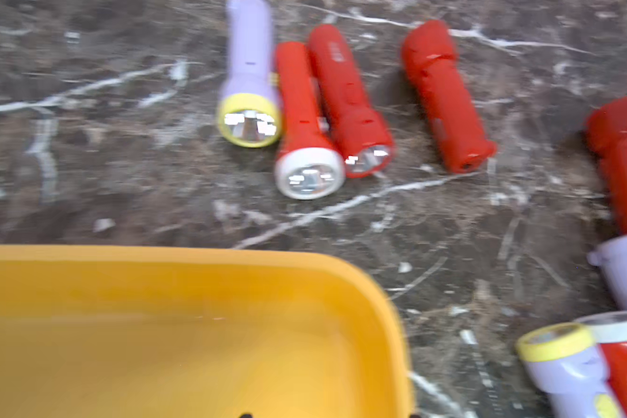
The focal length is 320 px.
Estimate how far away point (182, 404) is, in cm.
20.1
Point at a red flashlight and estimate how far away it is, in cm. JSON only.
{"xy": [362, 136], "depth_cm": 23.3}
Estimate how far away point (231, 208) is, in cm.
24.8
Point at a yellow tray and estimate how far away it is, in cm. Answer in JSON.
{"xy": [79, 366], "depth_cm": 20.0}
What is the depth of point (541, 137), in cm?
31.0
